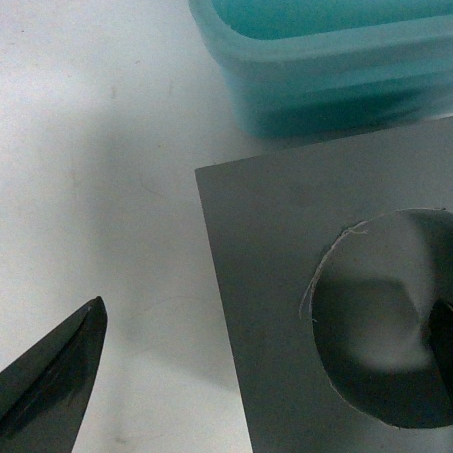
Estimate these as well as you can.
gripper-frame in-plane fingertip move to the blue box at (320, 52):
1 cm to the right, 6 cm up
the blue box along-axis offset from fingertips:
1 cm
